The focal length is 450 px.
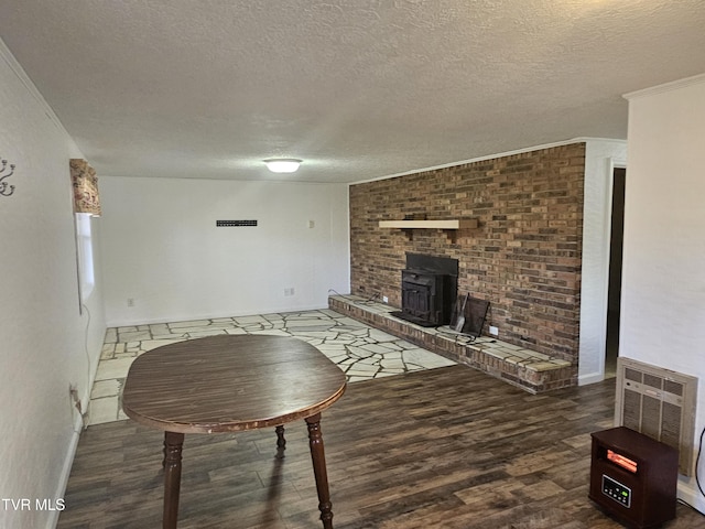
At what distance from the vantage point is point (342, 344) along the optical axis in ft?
17.4

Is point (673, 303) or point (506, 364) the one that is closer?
point (673, 303)

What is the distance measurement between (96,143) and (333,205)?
13.8 feet

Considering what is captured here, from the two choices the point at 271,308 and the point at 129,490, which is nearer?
the point at 129,490

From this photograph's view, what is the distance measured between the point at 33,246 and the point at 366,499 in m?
2.05

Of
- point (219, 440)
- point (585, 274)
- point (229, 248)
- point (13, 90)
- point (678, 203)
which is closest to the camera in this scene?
point (13, 90)

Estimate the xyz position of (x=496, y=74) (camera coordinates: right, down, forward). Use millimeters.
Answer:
(662, -876, 2088)

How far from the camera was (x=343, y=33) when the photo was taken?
64.2 inches

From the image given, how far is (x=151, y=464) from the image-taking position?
2.75 m

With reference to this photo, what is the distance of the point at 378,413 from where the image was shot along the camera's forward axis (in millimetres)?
3447

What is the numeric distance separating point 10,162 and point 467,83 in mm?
2022

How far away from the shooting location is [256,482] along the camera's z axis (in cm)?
255

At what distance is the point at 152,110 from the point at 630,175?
2.76 meters

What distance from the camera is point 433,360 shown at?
4.70 m

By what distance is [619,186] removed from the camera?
6137mm

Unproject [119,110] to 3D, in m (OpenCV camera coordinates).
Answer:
(-1.39, -0.92, 2.71)

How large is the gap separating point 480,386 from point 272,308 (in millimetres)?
4111

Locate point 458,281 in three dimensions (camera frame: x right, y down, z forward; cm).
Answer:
(121, 19, 516)

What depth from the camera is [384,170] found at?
18.9 feet

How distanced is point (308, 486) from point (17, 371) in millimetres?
1535

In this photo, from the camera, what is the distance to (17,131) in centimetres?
196

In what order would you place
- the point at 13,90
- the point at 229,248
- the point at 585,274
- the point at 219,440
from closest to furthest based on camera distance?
the point at 13,90
the point at 219,440
the point at 585,274
the point at 229,248

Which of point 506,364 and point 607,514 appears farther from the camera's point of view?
point 506,364
